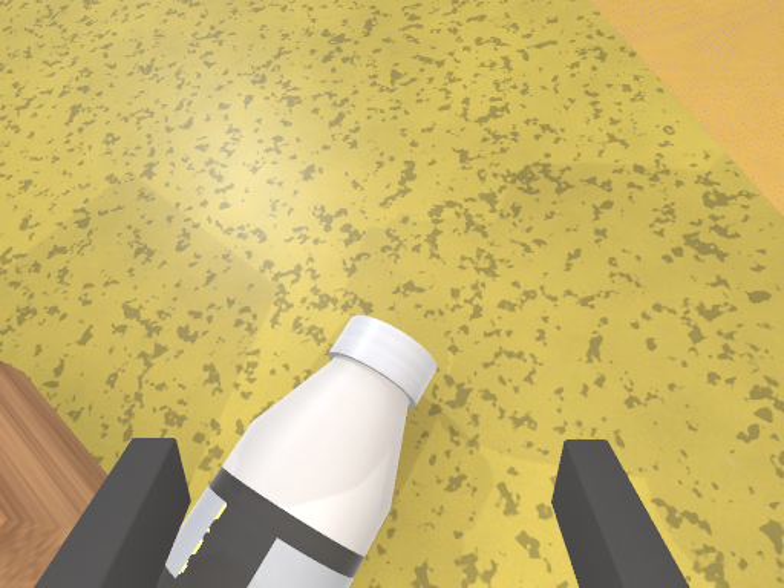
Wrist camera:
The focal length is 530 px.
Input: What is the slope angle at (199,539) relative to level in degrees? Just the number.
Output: 25
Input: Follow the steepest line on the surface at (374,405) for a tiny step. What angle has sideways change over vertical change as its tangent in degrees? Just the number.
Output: 52
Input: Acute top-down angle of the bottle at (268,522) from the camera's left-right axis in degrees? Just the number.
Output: 60
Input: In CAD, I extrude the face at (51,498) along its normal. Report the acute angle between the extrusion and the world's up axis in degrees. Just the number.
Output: 90
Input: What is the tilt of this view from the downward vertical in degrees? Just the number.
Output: 29
